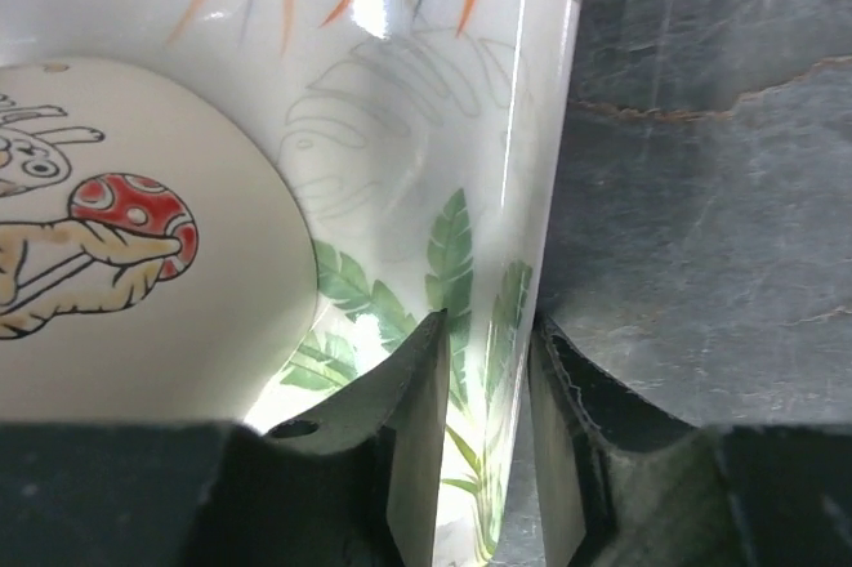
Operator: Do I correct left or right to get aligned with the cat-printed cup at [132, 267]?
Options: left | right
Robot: left
